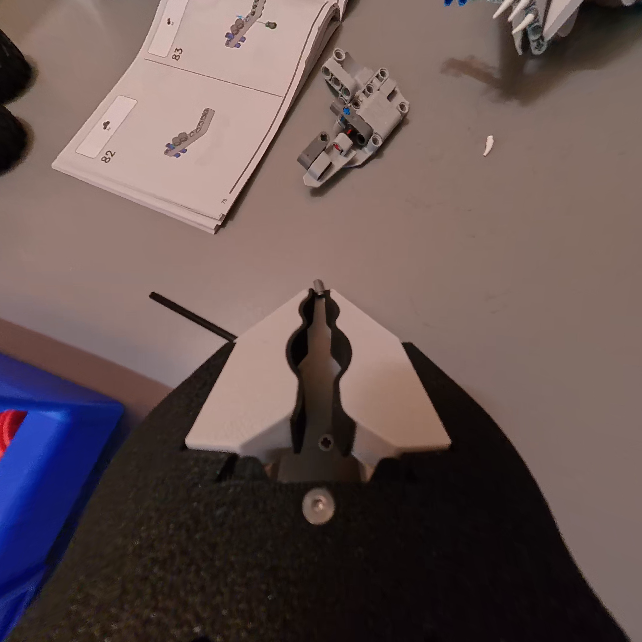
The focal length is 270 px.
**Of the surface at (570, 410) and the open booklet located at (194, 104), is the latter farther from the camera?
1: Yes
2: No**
1

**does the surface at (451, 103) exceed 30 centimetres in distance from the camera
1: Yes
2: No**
2

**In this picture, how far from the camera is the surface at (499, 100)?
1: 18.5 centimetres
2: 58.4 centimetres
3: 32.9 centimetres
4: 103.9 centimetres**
1

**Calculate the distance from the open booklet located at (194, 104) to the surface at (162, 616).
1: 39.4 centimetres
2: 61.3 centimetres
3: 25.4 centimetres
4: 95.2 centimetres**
3

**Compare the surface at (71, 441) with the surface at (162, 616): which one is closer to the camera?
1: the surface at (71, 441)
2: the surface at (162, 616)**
2

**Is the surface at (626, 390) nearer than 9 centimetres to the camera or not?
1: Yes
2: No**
2

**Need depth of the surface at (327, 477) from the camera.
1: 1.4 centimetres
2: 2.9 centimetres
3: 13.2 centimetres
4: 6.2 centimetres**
3

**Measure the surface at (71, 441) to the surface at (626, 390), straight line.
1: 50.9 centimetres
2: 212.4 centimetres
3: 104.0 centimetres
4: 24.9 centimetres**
4

